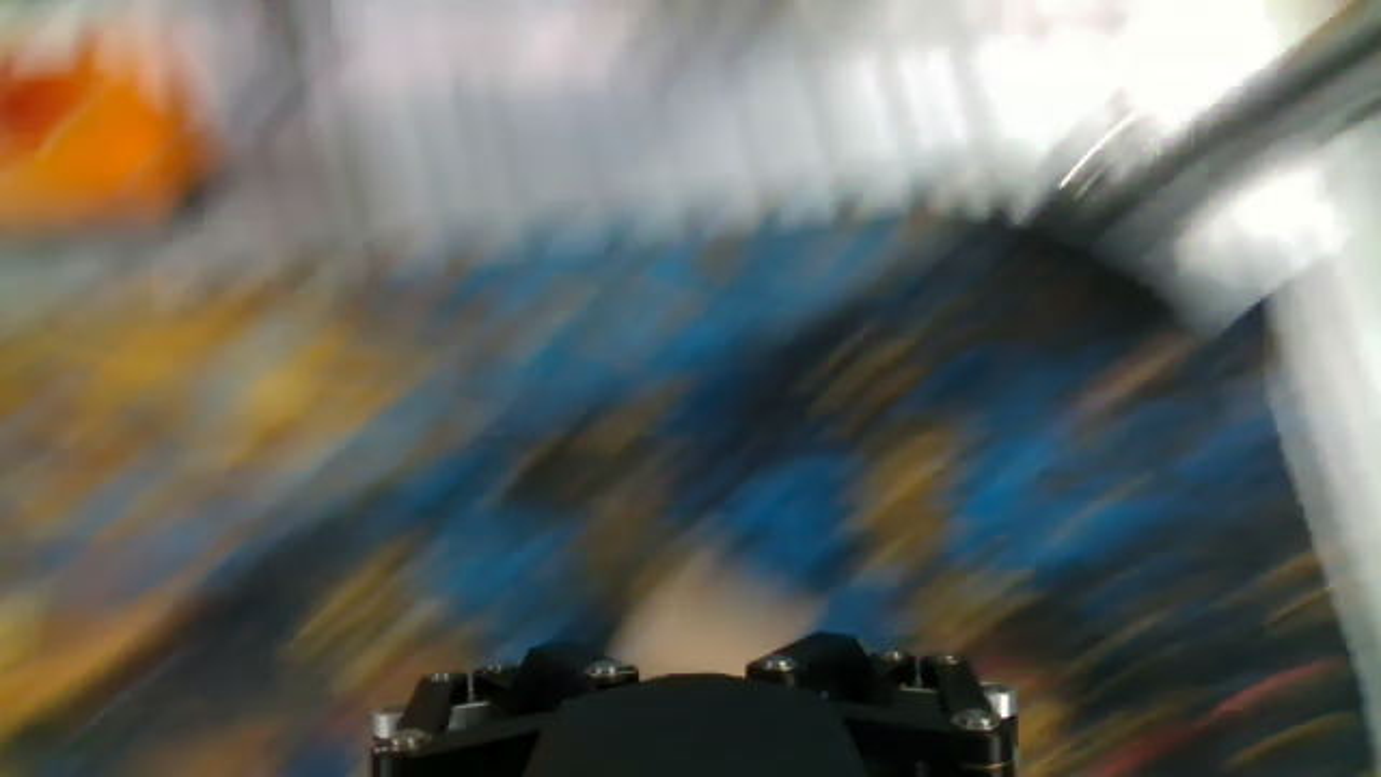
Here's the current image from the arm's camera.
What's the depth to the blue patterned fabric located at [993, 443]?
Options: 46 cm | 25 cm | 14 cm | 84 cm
46 cm
